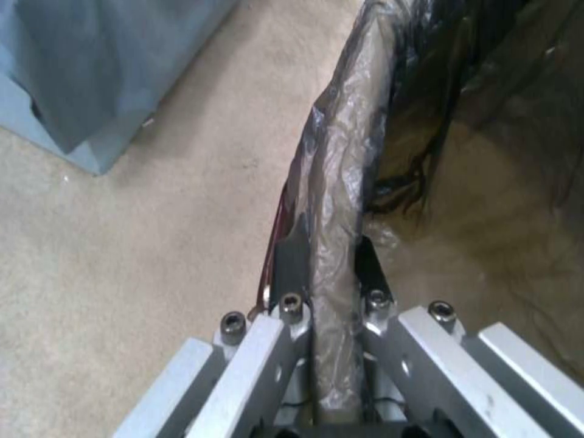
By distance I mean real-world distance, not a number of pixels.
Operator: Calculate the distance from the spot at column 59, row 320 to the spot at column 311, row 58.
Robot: 25.0 in
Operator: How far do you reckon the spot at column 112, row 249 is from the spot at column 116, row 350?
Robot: 4.7 in
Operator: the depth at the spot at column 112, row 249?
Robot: 17.8 in
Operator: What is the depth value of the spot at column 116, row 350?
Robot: 15.5 in
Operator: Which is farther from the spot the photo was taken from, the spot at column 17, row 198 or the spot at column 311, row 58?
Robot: the spot at column 311, row 58
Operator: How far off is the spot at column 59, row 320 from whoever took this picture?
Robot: 15.6 in
